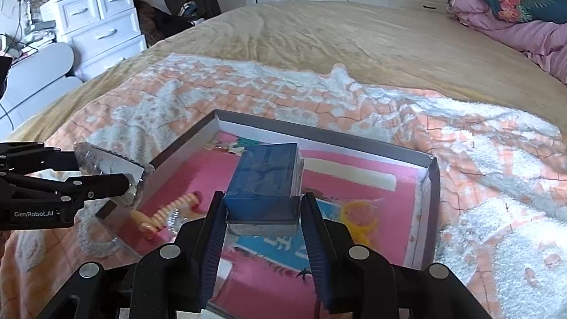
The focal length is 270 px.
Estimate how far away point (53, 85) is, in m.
1.055
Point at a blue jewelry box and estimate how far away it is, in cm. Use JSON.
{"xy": [267, 176], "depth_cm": 11.7}
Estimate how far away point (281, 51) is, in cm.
71.4
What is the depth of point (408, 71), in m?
0.561
